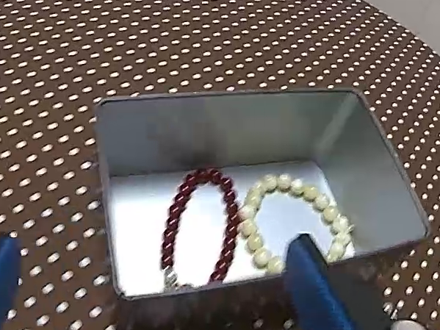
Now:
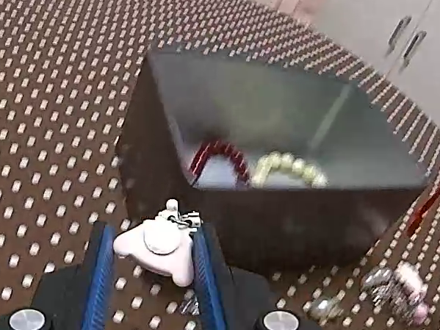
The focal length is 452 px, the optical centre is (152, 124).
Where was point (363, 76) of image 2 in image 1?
[393, 37]
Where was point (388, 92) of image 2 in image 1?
[421, 55]
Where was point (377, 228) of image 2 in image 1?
[373, 270]
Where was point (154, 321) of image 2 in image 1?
out of view
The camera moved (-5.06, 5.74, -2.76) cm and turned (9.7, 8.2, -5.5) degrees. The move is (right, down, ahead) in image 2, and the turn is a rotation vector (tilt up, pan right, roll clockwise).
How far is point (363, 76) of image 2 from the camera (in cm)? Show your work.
In image 1: (393, 37)
Lens distortion: too large to triangulate
Depth ≈ 45.2 cm
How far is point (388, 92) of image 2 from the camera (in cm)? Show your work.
In image 1: (421, 55)
Lens distortion: too large to triangulate
Depth ≈ 44.1 cm
